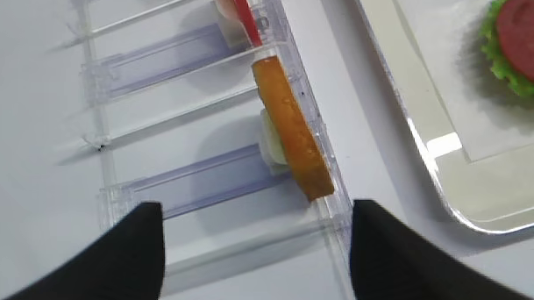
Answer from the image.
[INFO] the red strip or the tomato slice seen at (515, 19) nearest fingertips: The red strip.
